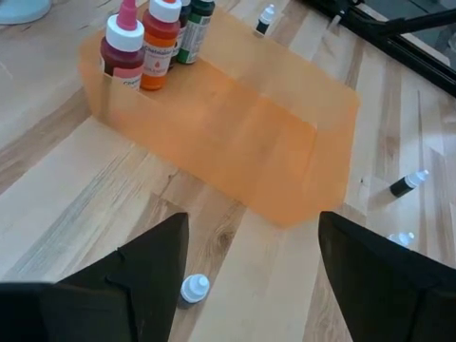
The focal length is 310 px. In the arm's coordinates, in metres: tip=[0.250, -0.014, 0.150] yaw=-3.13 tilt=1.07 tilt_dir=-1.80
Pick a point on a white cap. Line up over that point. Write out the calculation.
White cap: at (195, 285)
Spot straight below the gripper: (156, 324)
Gap right in the image ≈ 0.014 m
Gap up in the image ≈ 0.017 m
Image right, in the arm's axes = (cos(yaw), sin(yaw)) = (cos(-3.13), sin(-3.13)) = (-1.000, -0.012)
Image up, in the arm's axes = (-sin(yaw), cos(yaw)) = (0.012, -1.000)
Move = gap right · image right + gap up · image up = 0.014 · (-1.000, -0.012) + 0.017 · (0.012, -1.000) = (-0.014, -0.017) m
Goal = tip + move = (0.250, -0.014) + (-0.014, -0.017) = (0.236, -0.031) m
Length of the move = √((-0.014)² + (-0.017)²) = 0.022 m
Lined up to begin with (within 0.02 m)? 0.022 ≥ 0.02, so no
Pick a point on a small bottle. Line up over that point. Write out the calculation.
Small bottle: at (122, 51)
Spot straight below the gripper: (156, 324)
Gap right in the image ≈ -0.074 m
Gap up in the image ≈ 0.168 m
Image right, in the arm's axes = (cos(yaw), sin(yaw)) = (cos(-3.13), sin(-3.13)) = (-1.000, -0.012)
Image up, in the arm's axes = (-sin(yaw), cos(yaw)) = (0.012, -1.000)
Move = gap right · image right + gap up · image up = -0.074 · (-1.000, -0.012) + 0.168 · (0.012, -1.000) = (0.076, -0.167) m
Goal = tip + move = (0.250, -0.014) + (0.076, -0.167) = (0.326, -0.181) m
Length of the move = √(0.076² + (-0.167)²) = 0.183 m
Lined up to begin with (within 0.02 m)? 0.183 ≥ 0.02, so no
